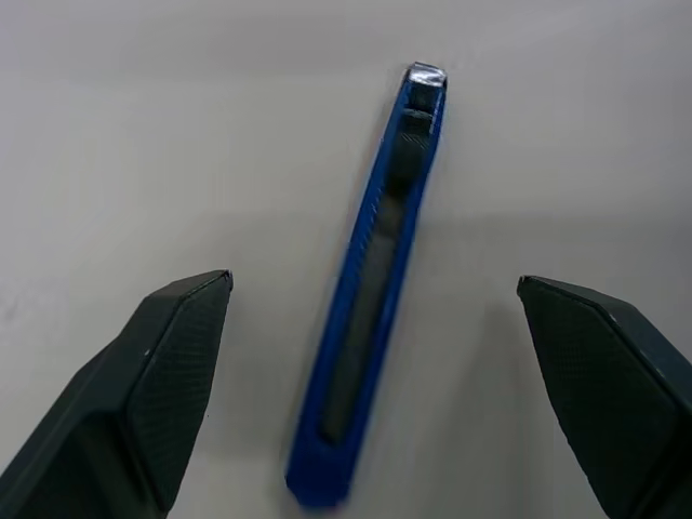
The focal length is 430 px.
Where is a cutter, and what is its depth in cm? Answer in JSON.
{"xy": [373, 281], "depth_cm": 10.3}
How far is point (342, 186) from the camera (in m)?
0.12
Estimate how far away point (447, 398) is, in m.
0.10
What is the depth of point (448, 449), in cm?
9.4
